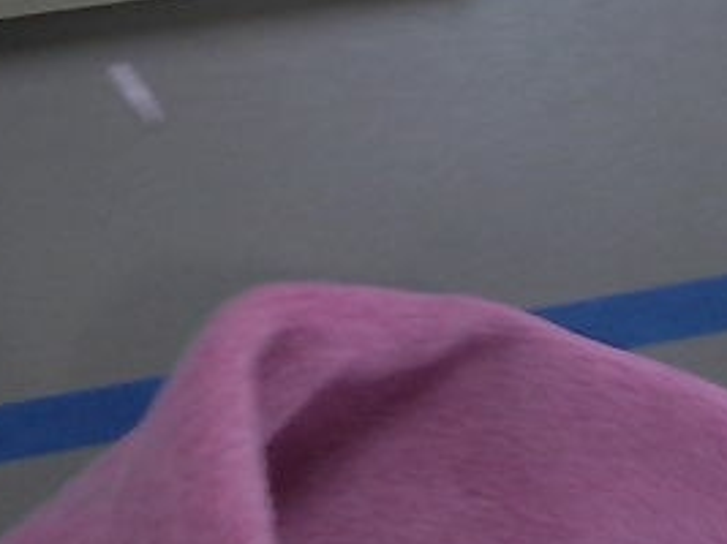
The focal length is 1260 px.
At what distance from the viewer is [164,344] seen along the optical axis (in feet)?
0.73

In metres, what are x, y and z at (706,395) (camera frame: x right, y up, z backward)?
(0.054, -0.019, -0.200)

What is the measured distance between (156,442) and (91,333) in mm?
50

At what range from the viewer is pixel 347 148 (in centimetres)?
23.4

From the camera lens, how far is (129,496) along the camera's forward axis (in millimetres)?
173

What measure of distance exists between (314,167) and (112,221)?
0.126 feet

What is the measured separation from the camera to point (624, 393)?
0.20 metres

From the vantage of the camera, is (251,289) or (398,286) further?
(398,286)

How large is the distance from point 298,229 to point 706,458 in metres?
0.08

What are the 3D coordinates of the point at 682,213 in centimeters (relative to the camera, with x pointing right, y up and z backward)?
(5.8, 1.1, -23.2)

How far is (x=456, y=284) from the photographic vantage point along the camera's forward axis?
22.7 cm

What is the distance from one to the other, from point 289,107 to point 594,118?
0.06m

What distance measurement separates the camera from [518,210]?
23.1 centimetres

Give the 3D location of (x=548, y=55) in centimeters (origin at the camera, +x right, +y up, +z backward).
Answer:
(3.5, 4.1, -24.0)

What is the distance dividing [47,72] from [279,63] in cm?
4.4

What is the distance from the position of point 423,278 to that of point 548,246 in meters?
0.02

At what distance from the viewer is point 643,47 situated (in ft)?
0.79

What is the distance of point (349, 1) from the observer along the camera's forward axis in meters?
0.24

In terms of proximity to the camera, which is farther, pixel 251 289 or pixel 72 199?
pixel 72 199

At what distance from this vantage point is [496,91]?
9.36 inches
